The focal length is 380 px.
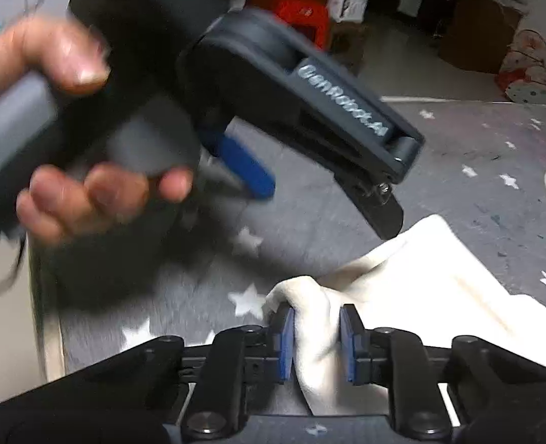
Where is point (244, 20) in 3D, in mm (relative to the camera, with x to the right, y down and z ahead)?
(-11, -68, 115)

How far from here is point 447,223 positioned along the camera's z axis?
0.285 m

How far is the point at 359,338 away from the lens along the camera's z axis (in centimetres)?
10.0

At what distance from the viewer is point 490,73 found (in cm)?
331.7

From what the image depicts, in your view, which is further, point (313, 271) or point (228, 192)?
point (228, 192)

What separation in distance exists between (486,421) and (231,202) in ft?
0.758

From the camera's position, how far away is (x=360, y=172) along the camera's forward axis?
0.466 feet

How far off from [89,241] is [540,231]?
1.273ft

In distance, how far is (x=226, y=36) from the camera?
11.4 centimetres

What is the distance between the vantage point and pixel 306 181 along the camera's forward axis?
0.295m

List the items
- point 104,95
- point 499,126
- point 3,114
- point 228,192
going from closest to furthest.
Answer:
point 3,114 < point 104,95 < point 228,192 < point 499,126

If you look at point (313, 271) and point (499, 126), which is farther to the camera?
point (499, 126)

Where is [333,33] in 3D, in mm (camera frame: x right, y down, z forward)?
(318, -1072, 1920)

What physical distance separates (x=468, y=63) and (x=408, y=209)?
151.62 inches

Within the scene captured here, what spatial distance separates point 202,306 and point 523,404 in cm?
17.4

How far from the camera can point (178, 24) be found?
0.112 meters

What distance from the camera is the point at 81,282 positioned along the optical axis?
7.79 inches
